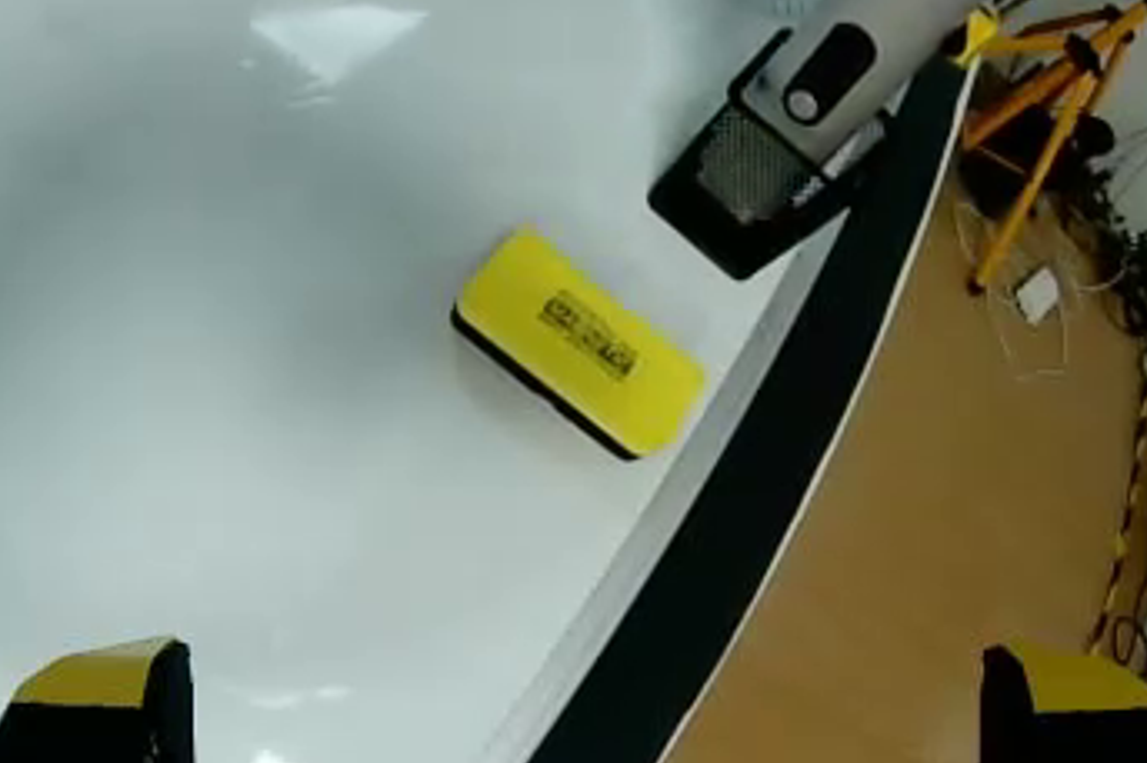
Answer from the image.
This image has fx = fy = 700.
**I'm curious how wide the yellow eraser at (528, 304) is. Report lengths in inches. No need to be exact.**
2

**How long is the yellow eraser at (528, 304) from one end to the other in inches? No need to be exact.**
4

